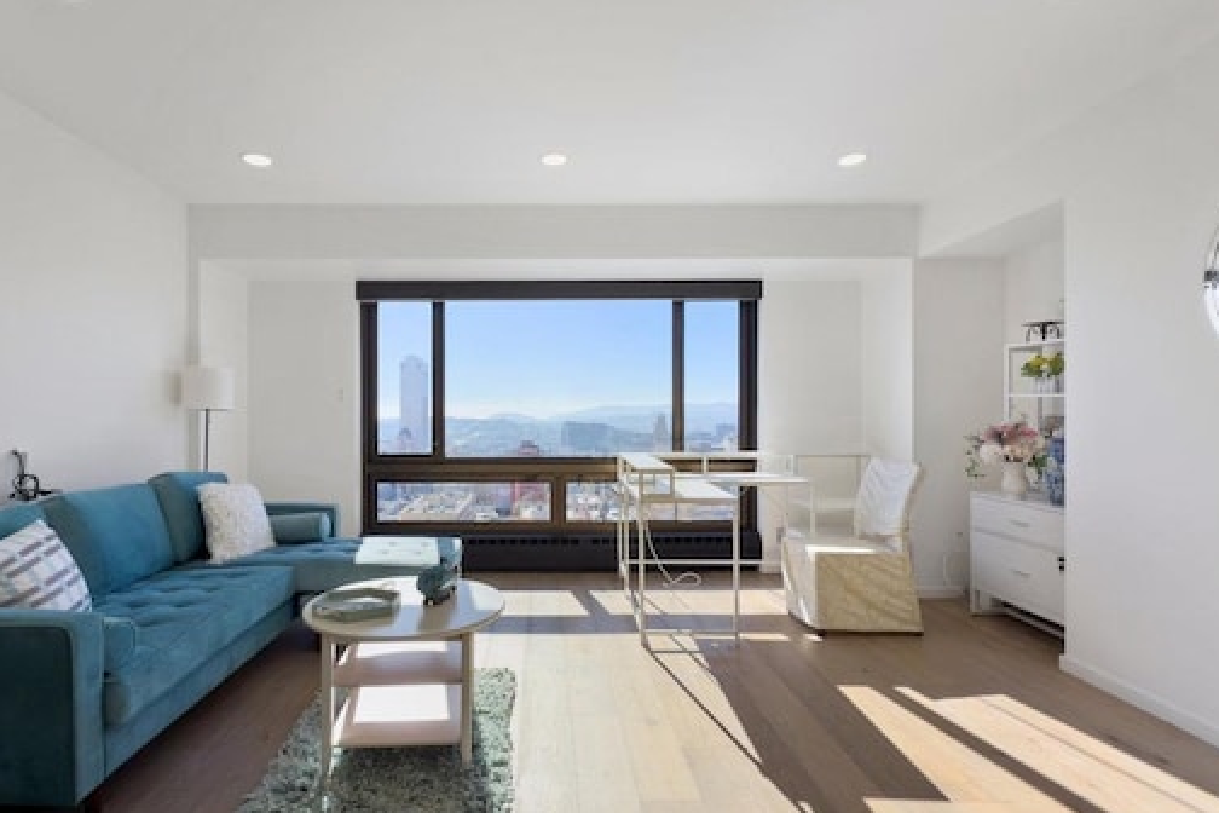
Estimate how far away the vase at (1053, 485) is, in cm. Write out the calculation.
Edge pixels: (1054, 458), (1053, 505)
Actual size ≈ 24.8 cm
Size in pixels = sqrt((1054 - 1053)^2 + (505 - 458)^2) = 47 px
Focal length ≈ 620 px
Distance from the camera = focal length * actual size / size in pixels = 620 * 24.8 / 47 = 327.1 cm
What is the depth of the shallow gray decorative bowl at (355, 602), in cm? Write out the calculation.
Edge pixels: (310, 609), (400, 599)
Actual size ≈ 31.7 cm
Size in pixels = sqrt((400 - 310)^2 + (609 - 599)^2) = 91 px
Distance from the camera = focal length * actual size / size in pixels = 620 * 31.7 / 91 = 216.0 cm
